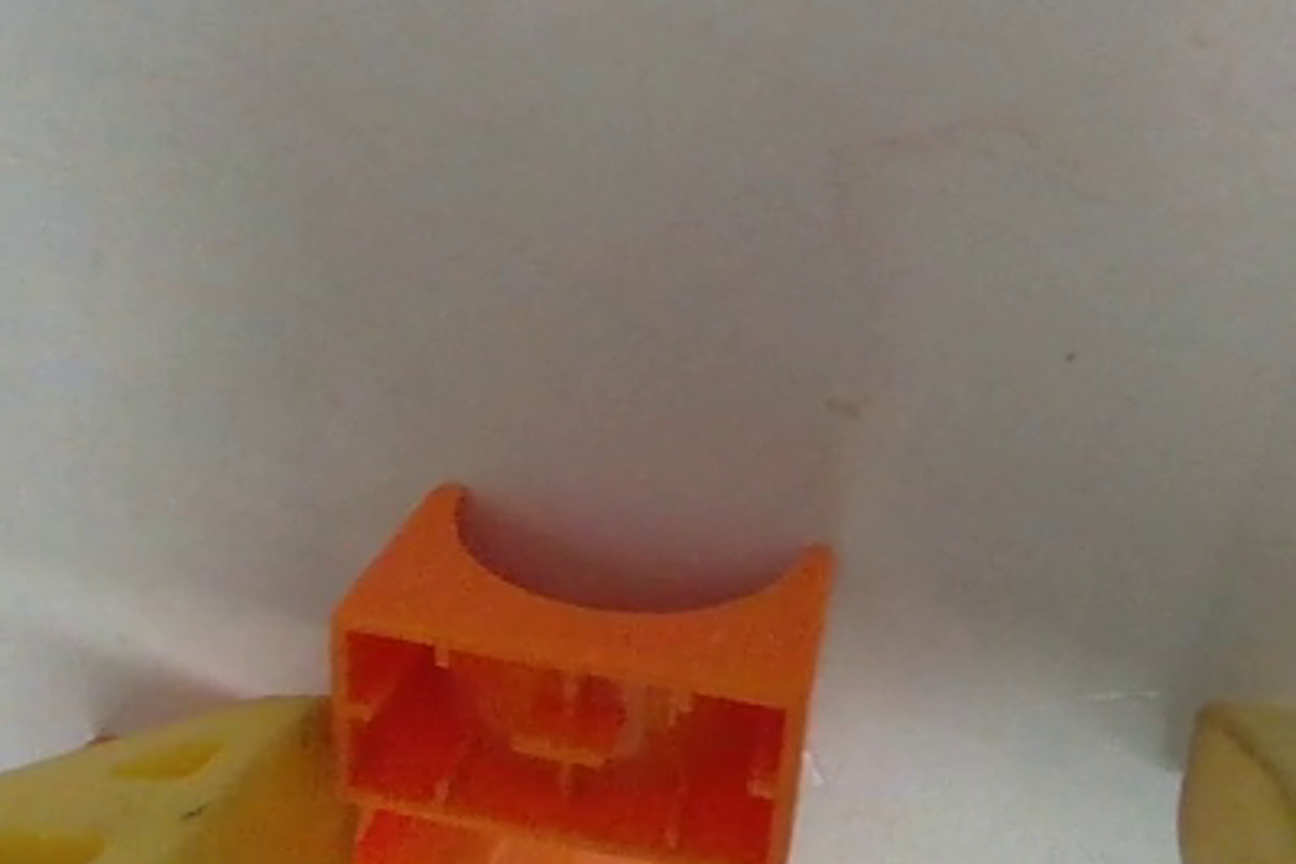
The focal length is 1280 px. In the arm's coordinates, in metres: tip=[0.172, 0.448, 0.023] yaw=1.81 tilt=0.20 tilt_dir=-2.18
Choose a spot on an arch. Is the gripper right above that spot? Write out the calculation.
Arch: at (573, 784)
Spot straight below the gripper: (772, 764)
Gap right in the picture ≈ -0.013 m
Gap up in the picture ≈ 0.003 m
Picture right, in the arm's axes = (cos(yaw), sin(yaw)) = (cos(1.81), sin(1.81)) = (-0.237, 0.972)
Picture up, in the arm's axes = (-sin(yaw), cos(yaw)) = (-0.972, -0.237)
Move = gap right · picture right + gap up · picture up = -0.013 · (-0.237, 0.972) + 0.003 · (-0.972, -0.237) = (0.000, -0.013) m
New position = tip + move = (0.172, 0.448) + (0.000, -0.013) = (0.172, 0.435) m
Length of the move = √(0.000² + (-0.013)²) = 0.013 m
Lined up (within 0.02 m)? 0.013 < 0.02, so yes
